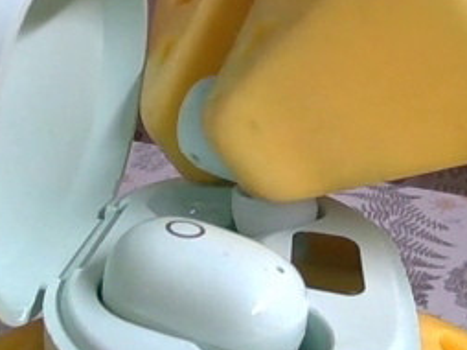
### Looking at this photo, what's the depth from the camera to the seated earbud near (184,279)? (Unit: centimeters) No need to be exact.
It's 7 centimeters away.

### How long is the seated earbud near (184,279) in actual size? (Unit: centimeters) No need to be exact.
Maybe 2 centimeters.

